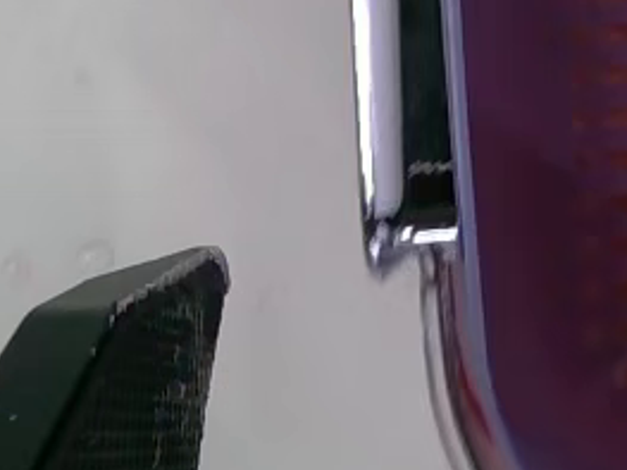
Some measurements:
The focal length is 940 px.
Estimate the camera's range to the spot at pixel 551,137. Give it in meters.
Approximately 0.170 meters.
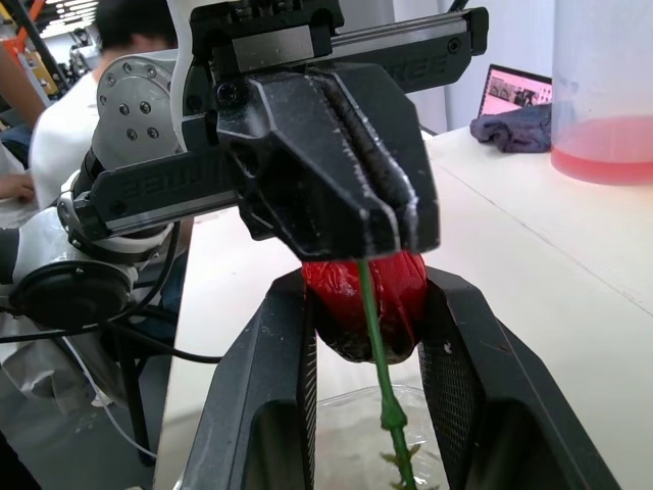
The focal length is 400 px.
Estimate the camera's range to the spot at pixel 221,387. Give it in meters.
Approximately 0.062 meters.
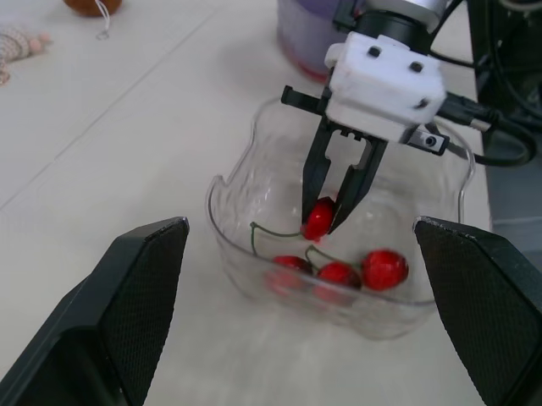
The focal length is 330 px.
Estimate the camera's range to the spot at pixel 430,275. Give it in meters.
Approximately 0.092 meters.
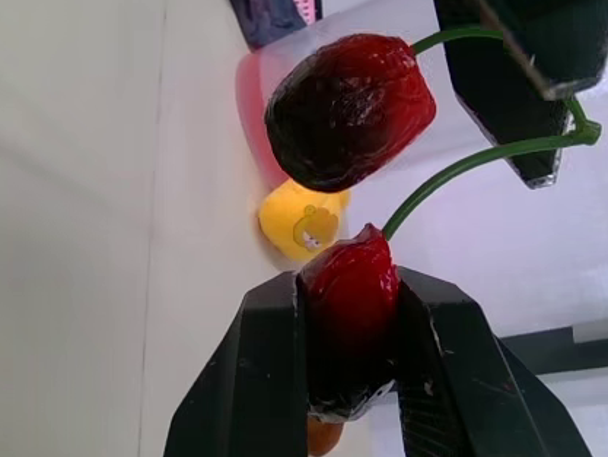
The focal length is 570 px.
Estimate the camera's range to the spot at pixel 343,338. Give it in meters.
Approximately 0.083 meters.
